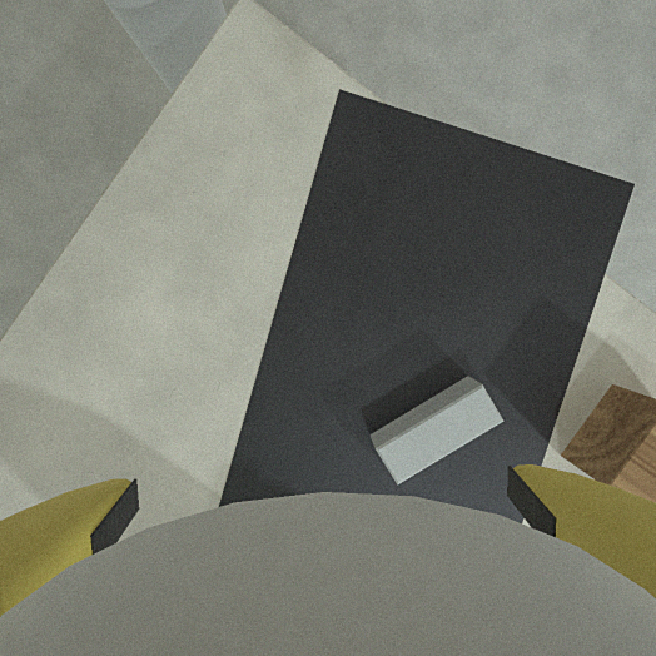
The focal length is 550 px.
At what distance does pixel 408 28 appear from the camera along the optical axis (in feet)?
3.234

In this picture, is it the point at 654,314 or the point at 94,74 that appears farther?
the point at 94,74

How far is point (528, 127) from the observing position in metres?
1.009

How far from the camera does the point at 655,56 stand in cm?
100.6

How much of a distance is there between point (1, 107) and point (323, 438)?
3.119 ft

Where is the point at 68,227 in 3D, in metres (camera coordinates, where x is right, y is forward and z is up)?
(-0.474, 0.995, 0.184)

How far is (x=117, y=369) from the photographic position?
0.375 m

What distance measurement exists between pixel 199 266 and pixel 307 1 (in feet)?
2.670

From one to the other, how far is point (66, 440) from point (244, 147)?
23.5 centimetres

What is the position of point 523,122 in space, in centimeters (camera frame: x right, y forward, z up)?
(36.2, 100.8, 38.1)

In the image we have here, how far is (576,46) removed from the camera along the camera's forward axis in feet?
3.279

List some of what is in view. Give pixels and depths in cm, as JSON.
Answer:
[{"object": "block", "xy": [436, 428], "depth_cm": 35.1}]

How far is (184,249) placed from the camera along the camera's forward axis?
14.54 inches

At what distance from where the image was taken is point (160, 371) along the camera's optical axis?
14.79 inches

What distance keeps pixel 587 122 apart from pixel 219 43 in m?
0.879

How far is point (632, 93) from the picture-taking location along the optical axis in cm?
101.0
